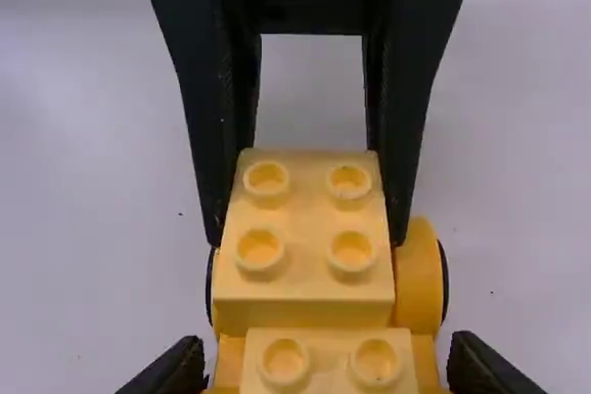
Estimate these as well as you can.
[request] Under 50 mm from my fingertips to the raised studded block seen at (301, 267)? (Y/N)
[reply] Y
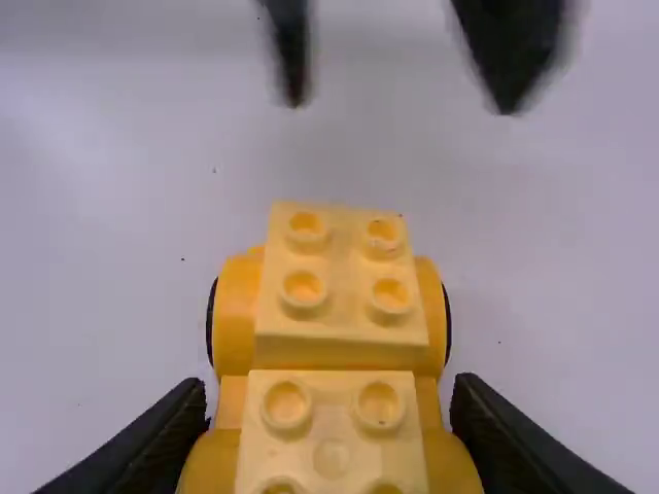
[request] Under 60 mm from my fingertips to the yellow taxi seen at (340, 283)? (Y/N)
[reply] Y
